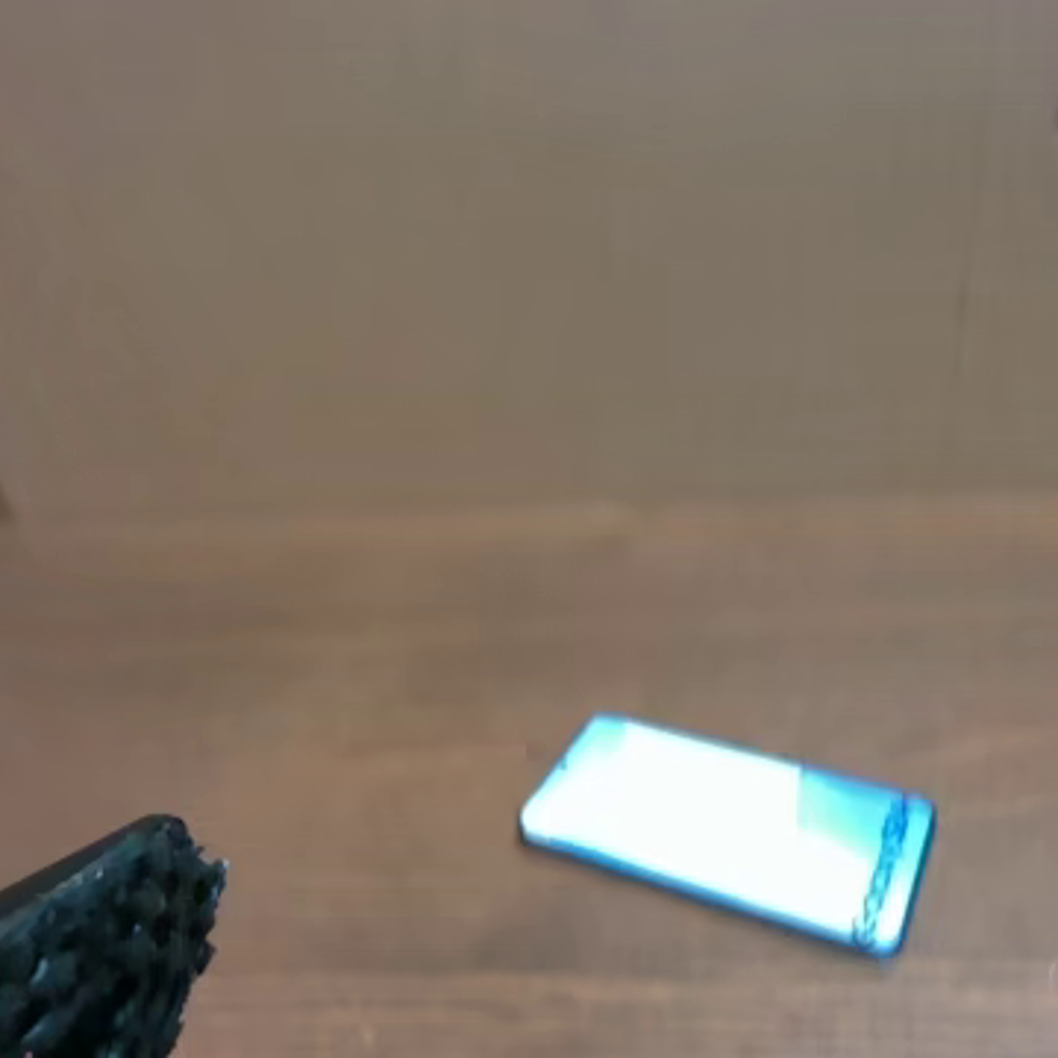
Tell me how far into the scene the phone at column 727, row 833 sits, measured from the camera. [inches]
15.0

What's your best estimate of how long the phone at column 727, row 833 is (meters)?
0.157

